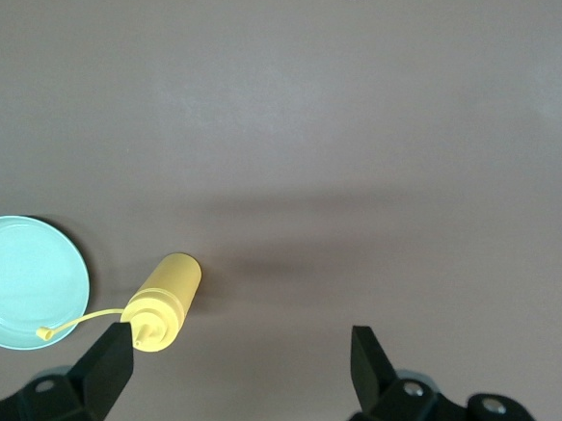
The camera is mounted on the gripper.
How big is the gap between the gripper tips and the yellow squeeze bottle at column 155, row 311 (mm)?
approximately 259mm
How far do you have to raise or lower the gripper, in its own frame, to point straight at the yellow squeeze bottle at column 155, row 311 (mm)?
down by 86mm
